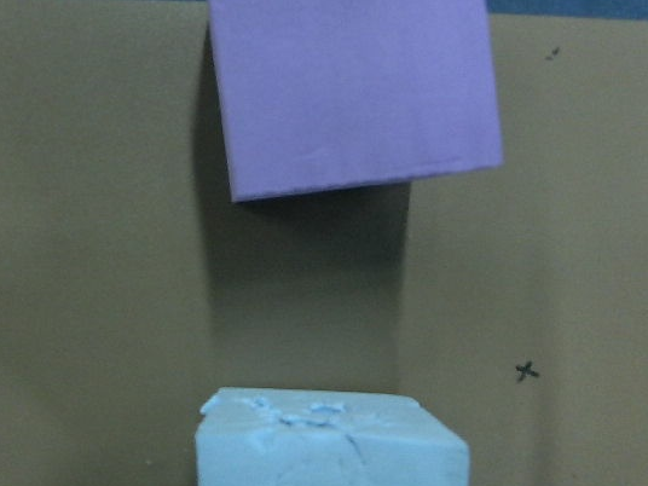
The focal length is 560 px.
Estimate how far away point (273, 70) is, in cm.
12.0
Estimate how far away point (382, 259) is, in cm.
18.3
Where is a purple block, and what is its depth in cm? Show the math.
Location: (353, 52)
Opposite edges: (216, 71), (489, 42)
Size in pixels = √((489 - 216)² + (71 - 42)²) = 275 px
Real size ≈ 6.0 cm
Distance from the camera = focal length · real size / size in pixels = 560 · 6.0 / 275 = 12.2 cm
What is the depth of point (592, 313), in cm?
19.0
